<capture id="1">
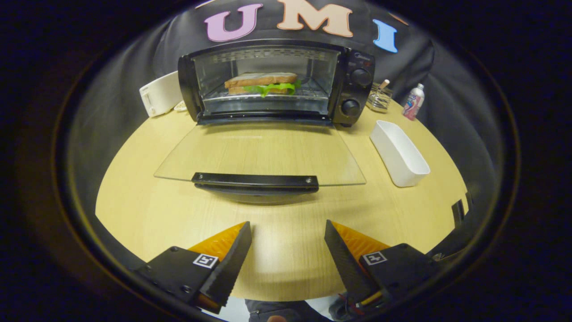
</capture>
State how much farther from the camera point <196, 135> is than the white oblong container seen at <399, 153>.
Around 0.066 m, I think.

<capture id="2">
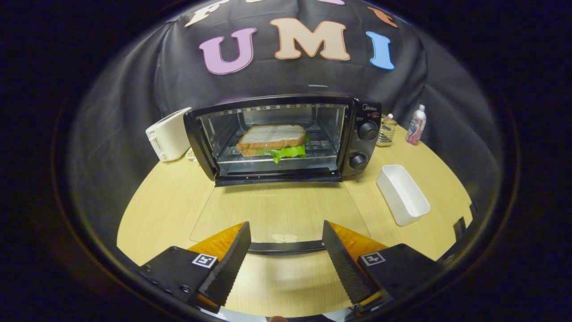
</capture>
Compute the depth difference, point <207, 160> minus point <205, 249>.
It's 0.166 m deeper.

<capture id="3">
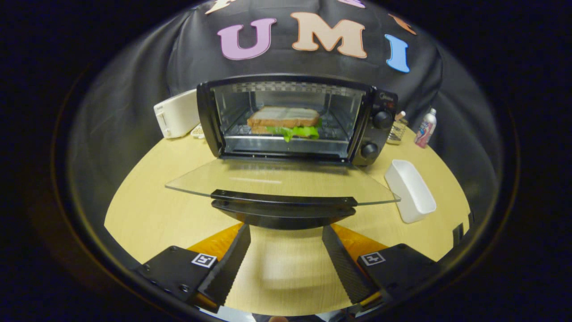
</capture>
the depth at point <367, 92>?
0.174 m.

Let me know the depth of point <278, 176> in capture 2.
About 0.279 m from the camera.

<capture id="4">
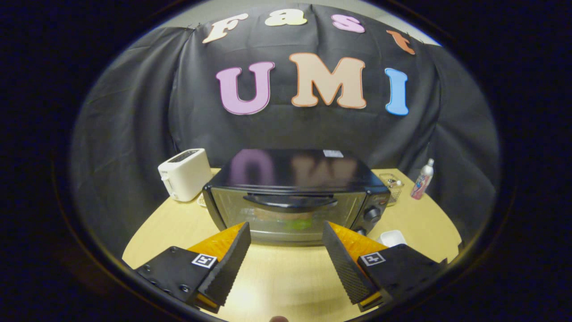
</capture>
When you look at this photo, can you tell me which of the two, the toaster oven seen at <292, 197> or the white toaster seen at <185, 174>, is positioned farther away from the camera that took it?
I think the white toaster.

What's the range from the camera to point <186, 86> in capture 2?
0.496 m, roughly.

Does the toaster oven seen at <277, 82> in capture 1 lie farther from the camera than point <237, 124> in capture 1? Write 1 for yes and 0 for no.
0

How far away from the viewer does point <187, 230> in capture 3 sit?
Somewhere near 0.170 m.

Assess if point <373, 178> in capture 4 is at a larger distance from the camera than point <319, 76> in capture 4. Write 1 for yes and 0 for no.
0

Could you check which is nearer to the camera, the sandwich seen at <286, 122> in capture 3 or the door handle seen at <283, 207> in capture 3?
The door handle is nearer the lens.

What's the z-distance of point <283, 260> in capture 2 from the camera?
0.176 m from the camera.

